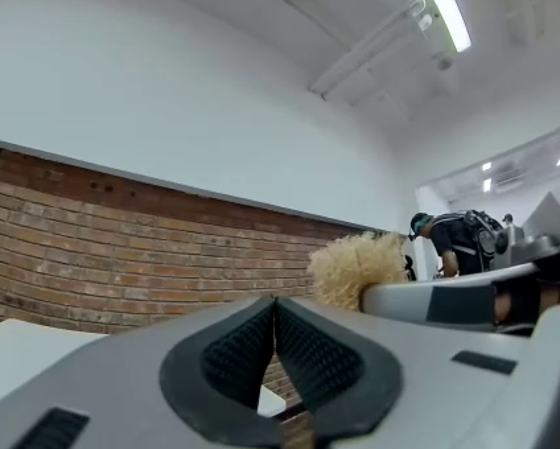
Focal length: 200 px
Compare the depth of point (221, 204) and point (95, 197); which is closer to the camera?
Point (95, 197)
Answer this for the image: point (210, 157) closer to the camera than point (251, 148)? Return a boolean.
True
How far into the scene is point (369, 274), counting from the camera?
12.0 cm
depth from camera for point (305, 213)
141.1 cm
